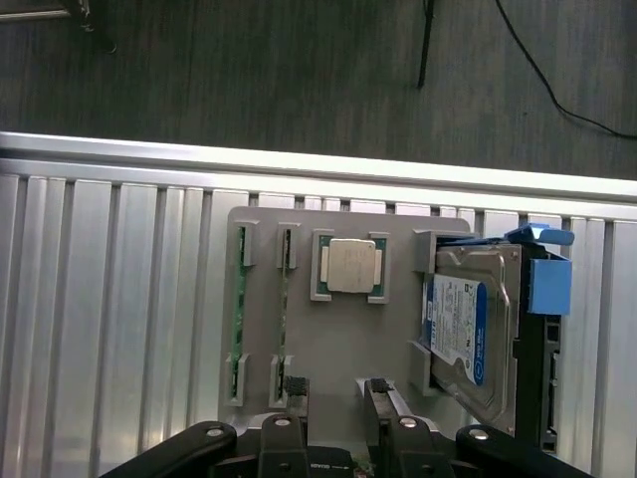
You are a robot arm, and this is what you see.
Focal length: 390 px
Question: If the robot was trying to centre the hard drive, did its aim overshoot to the right?
Answer: no

Question: Which wording, closer to or farther from, turns 'the hard drive is ___ the lens than the square silver processor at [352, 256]' into an incorrect statement?
Answer: farther from

Question: Suppose the image were accidentally flipped horizontally. Would the square silver processor then show up to the left or right of the hard drive?
Answer: right

